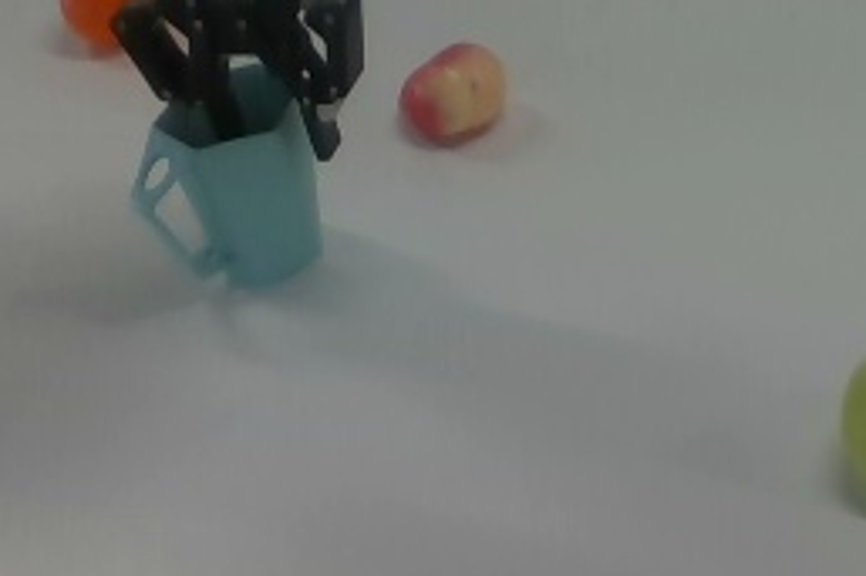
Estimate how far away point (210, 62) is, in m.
1.101
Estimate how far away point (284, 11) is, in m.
1.071
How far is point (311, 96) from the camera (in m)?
1.099
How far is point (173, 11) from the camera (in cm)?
108.9
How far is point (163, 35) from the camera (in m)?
1.121
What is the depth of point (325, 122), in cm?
111.5
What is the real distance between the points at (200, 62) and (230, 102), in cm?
4.7
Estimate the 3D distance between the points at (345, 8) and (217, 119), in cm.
11.4
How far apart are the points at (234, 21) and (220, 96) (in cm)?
7.3
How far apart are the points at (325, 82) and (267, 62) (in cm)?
3.2
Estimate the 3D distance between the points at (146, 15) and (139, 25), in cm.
0.7
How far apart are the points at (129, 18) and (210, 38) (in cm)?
4.7
